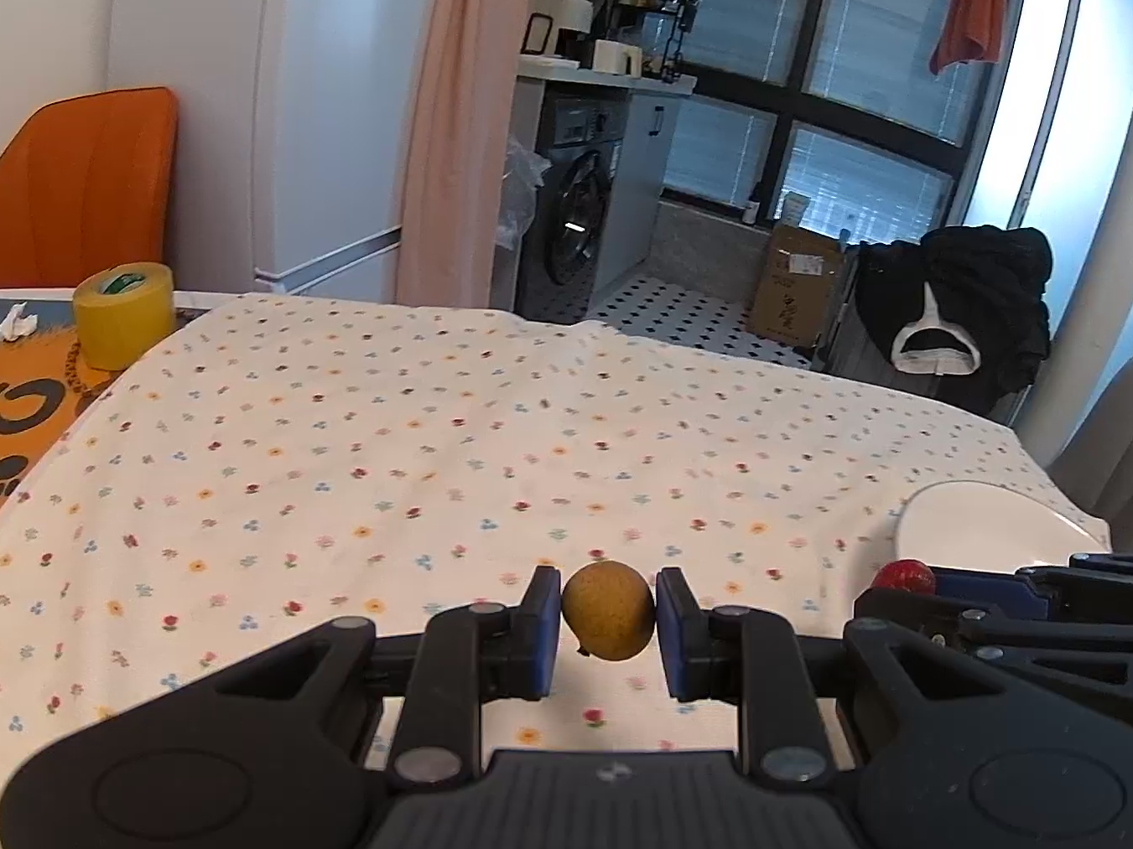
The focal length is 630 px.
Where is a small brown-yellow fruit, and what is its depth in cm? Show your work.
Pixel: (606, 598)
Endpoints: (587, 565), (634, 655)
Size in the image = sqrt((634 - 587)^2 + (655 - 565)^2) = 102 px
Actual size ≈ 2.5 cm
Distance = focal length * actual size / size in the image = 630 * 2.5 / 102 = 15.4 cm
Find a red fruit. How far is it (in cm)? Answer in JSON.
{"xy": [909, 576], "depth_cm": 19.3}
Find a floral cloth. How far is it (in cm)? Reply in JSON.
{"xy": [298, 462], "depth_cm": 29.2}
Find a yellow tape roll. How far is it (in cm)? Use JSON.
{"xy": [122, 307], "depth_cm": 30.9}
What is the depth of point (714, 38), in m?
2.317
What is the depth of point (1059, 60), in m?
1.245
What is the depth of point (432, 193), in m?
1.065
